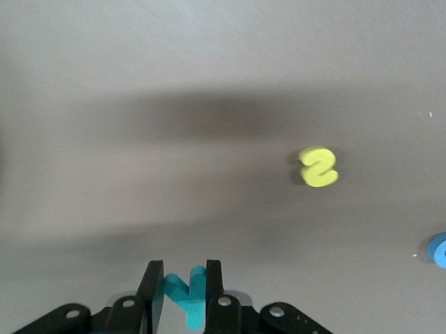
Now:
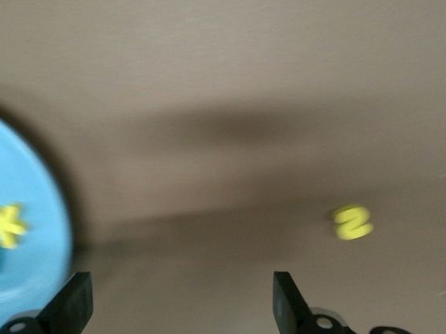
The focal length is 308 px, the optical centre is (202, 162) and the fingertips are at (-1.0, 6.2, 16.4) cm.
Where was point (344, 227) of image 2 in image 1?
[311, 171]
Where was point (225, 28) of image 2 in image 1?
out of view
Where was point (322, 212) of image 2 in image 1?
[286, 152]
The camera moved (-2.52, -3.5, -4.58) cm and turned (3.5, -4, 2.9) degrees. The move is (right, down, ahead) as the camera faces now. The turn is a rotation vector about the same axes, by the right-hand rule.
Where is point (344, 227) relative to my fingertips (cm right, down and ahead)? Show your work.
Same point in image 1: (311, 171)
Lens distortion: small
With the camera's turn undone = (311, 171) rotated by (-3.5, 4, -2.9) degrees = (337, 184)
Shift in y = 184 - 227 = -43 px
Pixels from centre = 184 - 162 = 22 px
Depth = (focal length * move down - pixels from centre * move ahead) / shift = (308 * (-3.5) - 22 * (-4.58)) / (-43) = (-1078 - (-100.76)) / (-43) = -977.24 / (-43) = 22.7 cm
Right of the camera = (x - centre x) * depth / focal length = (344 - 202) * 22.7 / 308 = 10.5 cm
Down from the camera = (y - centre y) * depth / focal length = (227 - 162) * 22.7 / 308 = 4.8 cm
From the fingertips = (right, down, depth) - fingertips = (10.5, 4.8, 22.7) - (-1.0, 6.2, 16.4) = (11.5, -1.4, 6.3) cm
Between the fingers? no
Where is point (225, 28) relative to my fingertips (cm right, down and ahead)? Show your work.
Same point in image 1: out of view, so can't triangulate
Depth ~ 19.9 cm
Right of the camera = (x - centre x) * depth / focal length = (225 - 202) * 19.9 / 308 = 1.5 cm
Down from the camera = (y - centre y) * depth / focal length = (28 - 162) * 19.9 / 308 = -8.7 cm
From the fingertips = (right, down, depth) - fingertips = (1.5, -8.7, 19.9) - (-1.0, 6.2, 16.4) = (2.5, -14.9, 3.5) cm
Between the fingers? no
